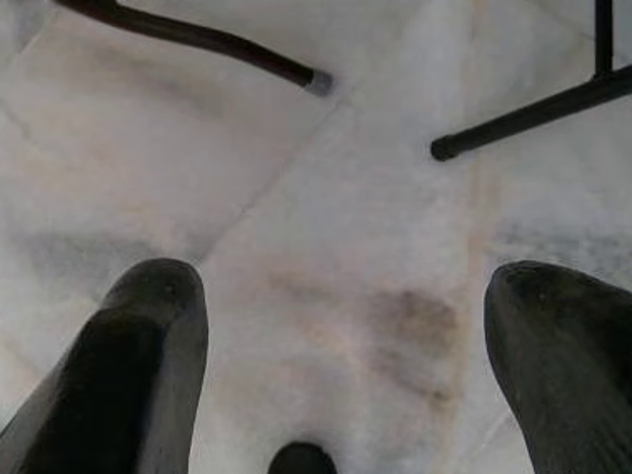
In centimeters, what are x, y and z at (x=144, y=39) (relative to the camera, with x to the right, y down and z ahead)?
(-19.2, -22.0, 73.6)

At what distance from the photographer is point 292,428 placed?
0.652 metres

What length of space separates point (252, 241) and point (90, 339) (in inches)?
24.40

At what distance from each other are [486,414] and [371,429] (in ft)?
0.360

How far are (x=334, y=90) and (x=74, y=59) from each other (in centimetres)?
29.3

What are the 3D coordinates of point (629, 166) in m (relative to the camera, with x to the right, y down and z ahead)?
(0.313, -0.071, 0.706)

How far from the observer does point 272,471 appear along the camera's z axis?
0.635 meters

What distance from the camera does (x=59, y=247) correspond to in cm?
68.8

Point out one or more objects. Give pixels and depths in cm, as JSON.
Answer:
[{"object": "floor", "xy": [224, 144], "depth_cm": 71.0}]

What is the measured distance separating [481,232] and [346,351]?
18.0cm

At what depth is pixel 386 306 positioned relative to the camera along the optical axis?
675 mm

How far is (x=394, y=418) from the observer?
0.654 meters

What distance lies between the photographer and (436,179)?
2.298ft

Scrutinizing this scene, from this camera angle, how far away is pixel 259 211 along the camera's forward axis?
695 millimetres

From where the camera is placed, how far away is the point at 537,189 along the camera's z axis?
0.699m
